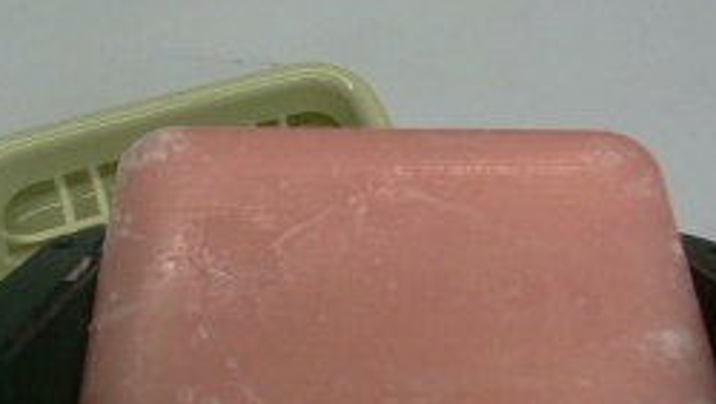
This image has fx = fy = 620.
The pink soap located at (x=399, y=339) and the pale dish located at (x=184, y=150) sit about 1.4in from each other.
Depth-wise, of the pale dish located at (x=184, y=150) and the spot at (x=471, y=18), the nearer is the pale dish located at (x=184, y=150).
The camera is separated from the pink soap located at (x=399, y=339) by 2.8in.
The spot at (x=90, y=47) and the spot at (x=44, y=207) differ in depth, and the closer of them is the spot at (x=44, y=207).
